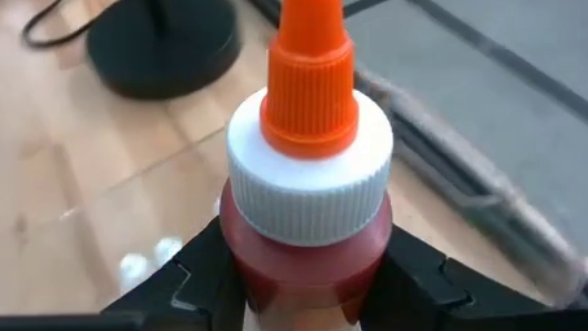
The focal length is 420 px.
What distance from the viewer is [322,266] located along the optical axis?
0.235 ft

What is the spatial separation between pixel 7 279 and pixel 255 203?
29.8 cm

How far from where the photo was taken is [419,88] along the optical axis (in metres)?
1.557

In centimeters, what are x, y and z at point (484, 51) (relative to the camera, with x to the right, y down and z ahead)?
(72.7, -43.8, 165.0)

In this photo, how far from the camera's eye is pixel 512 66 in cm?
159.8

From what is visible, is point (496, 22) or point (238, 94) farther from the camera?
point (496, 22)

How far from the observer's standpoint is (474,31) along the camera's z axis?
5.638 ft

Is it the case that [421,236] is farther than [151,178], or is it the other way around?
[151,178]

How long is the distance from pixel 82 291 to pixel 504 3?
2.007 metres

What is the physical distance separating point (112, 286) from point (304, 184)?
25.9 centimetres

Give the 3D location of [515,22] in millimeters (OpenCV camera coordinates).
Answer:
(893, -577, 1741)

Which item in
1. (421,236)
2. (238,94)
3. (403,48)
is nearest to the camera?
(421,236)

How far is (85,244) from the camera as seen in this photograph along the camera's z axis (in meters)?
0.294

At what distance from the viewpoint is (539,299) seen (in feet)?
0.857

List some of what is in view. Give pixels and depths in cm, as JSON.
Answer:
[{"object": "food coloring bottle", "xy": [304, 146], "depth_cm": 6.3}]

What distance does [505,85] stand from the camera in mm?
1550

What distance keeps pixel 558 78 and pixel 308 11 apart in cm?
179.2

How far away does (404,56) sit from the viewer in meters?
1.654
